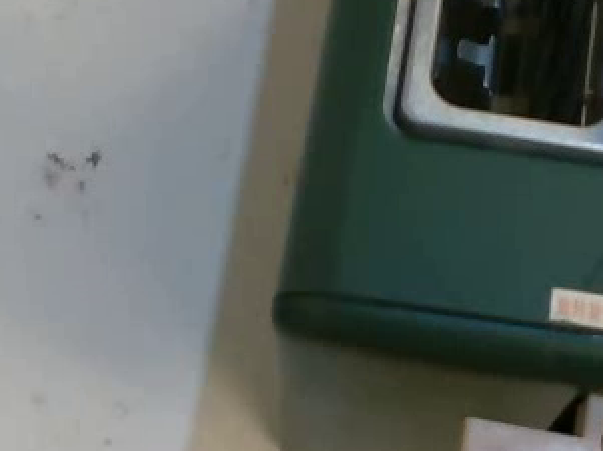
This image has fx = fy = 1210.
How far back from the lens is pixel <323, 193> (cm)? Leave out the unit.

22.0

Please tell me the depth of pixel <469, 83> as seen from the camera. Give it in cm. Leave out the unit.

31.7

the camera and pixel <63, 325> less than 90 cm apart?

yes

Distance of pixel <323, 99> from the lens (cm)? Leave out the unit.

23.0

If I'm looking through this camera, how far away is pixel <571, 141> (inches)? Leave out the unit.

8.7

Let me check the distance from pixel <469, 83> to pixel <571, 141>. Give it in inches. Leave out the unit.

3.9

